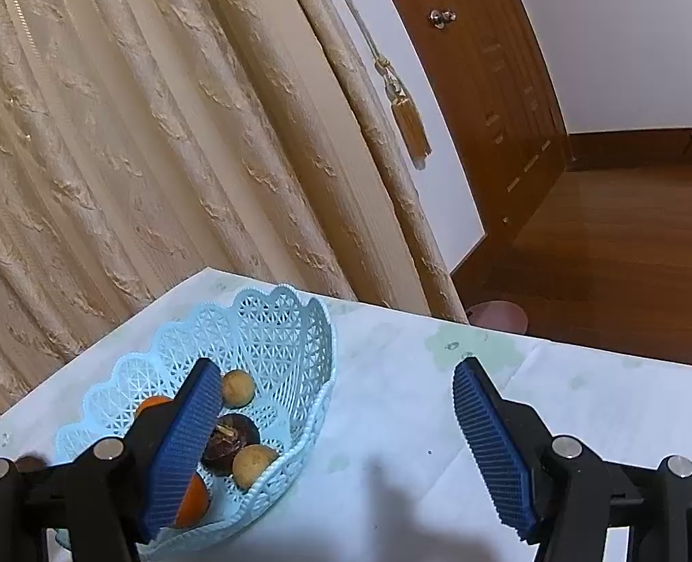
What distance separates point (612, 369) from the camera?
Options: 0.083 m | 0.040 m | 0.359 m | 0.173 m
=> 0.173 m
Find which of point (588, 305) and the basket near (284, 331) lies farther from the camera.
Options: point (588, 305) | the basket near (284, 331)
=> point (588, 305)
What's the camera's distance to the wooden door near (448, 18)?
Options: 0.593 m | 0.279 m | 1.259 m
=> 1.259 m
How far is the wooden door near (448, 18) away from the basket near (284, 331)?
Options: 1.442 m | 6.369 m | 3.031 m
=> 1.442 m
